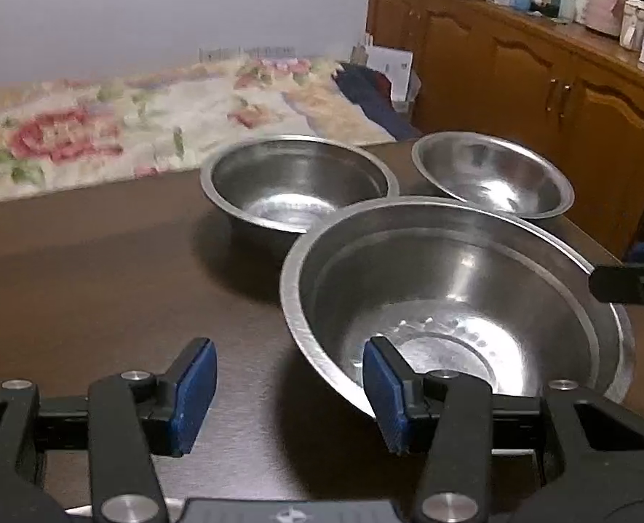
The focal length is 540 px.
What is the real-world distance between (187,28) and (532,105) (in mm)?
1322

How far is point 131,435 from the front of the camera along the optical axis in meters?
0.08

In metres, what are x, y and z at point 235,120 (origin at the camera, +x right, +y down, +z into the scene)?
(-0.189, -0.309, 1.157)

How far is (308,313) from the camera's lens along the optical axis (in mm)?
250

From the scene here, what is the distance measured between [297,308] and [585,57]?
4.552 ft

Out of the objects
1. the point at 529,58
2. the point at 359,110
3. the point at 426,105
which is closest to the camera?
the point at 359,110

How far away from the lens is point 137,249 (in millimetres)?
340

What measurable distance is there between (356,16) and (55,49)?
1.27 meters

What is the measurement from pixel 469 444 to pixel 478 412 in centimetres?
1.2

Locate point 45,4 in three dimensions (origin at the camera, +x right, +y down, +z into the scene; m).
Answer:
(-1.007, -0.934, 1.638)

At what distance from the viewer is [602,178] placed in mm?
1308

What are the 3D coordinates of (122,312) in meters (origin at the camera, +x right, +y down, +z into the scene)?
(-0.112, 0.030, 0.293)

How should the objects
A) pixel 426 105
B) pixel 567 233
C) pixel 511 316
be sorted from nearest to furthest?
pixel 511 316 < pixel 567 233 < pixel 426 105

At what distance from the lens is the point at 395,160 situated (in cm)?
48.0

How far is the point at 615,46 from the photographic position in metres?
1.32

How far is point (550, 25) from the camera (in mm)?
1442

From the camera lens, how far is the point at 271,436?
241 millimetres

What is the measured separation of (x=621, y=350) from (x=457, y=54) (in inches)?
68.59

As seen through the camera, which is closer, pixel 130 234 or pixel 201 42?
pixel 130 234

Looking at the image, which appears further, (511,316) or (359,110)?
(359,110)

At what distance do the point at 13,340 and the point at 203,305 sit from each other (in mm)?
112

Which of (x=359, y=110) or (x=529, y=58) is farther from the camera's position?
(x=529, y=58)

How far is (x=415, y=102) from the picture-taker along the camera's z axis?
2.04 metres
